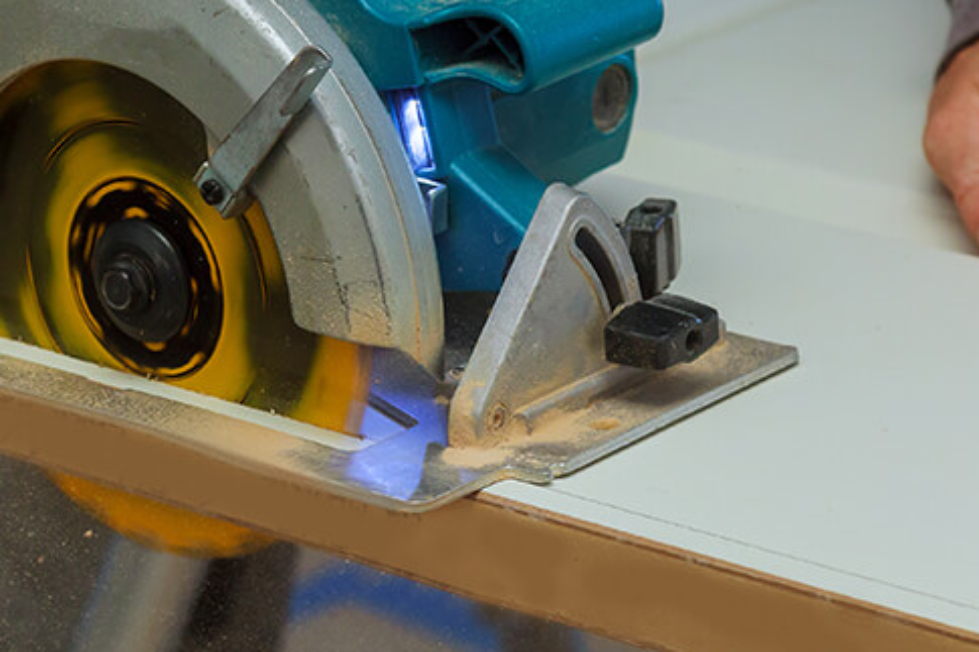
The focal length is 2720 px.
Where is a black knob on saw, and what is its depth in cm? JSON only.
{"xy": [142, 281], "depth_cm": 94.2}
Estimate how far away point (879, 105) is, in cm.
126.6
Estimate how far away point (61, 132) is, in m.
0.967
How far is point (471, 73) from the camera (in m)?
0.922
